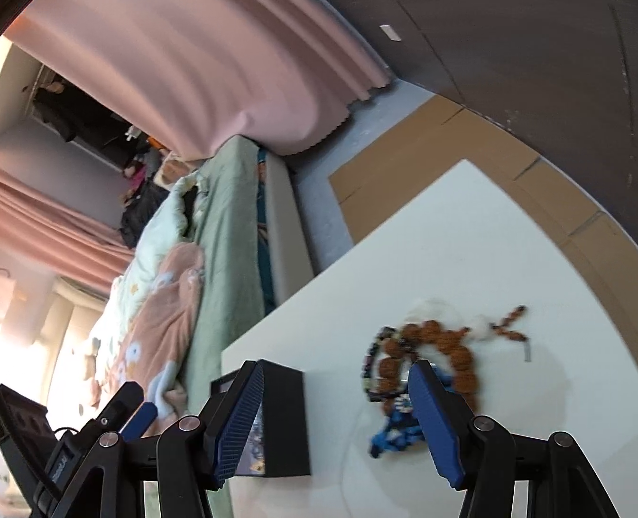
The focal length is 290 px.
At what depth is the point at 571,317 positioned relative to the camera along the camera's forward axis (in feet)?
0.458

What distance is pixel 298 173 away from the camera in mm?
1625

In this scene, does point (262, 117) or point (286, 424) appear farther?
point (262, 117)

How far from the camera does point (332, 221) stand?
117.4 cm

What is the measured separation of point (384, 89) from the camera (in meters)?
1.460

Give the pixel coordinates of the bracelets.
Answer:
(389,368)

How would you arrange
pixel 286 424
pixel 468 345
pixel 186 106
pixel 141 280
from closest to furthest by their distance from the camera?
1. pixel 468 345
2. pixel 286 424
3. pixel 141 280
4. pixel 186 106

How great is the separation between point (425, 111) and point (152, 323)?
4.164 ft

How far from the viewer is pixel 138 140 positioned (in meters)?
1.896

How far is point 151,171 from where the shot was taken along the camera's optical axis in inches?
76.09

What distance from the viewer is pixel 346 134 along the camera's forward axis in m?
1.476

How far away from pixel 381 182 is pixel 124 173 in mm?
2313

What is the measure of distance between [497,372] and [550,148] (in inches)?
29.15

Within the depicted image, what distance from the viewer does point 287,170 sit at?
1.586 meters

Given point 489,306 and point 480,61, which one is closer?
point 489,306

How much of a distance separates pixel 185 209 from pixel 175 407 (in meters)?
0.688

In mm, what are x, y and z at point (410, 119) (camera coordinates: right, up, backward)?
(389, 626, -1148)

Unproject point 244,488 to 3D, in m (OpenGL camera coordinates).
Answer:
(-0.096, -0.274, -0.266)
